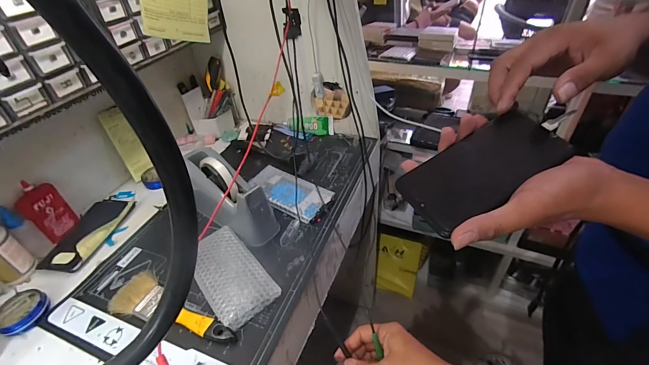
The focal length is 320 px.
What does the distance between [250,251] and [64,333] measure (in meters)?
0.27

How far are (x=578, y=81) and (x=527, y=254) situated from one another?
92.5 cm

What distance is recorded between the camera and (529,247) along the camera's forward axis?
1064mm

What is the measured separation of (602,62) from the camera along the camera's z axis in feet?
0.97

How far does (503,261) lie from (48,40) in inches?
50.05

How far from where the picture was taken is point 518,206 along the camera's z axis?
25.6cm

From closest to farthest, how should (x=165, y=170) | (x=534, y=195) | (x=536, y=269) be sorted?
(x=165, y=170) < (x=534, y=195) < (x=536, y=269)

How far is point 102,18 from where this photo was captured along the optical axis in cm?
50.2

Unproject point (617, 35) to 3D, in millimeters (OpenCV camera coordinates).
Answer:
(278, -139, 307)

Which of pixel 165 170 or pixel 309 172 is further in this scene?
pixel 309 172

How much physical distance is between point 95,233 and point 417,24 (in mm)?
1776

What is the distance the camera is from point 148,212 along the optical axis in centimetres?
63.0

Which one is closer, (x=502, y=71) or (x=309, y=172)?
(x=502, y=71)

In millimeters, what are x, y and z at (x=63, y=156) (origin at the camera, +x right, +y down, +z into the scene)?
(-480, -48, 597)

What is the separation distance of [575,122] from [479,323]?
2.513ft

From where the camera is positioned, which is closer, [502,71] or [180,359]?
[502,71]

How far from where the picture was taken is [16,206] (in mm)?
529

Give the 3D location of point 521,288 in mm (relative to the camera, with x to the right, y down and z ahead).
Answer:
(726, 392, 1195)

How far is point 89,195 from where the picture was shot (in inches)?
25.43

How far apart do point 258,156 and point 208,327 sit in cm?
40.6

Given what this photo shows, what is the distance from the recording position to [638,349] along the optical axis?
1.199 ft

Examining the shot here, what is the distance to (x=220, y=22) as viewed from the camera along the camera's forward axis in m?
0.73

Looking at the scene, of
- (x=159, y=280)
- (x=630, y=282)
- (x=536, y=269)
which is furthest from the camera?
(x=536, y=269)
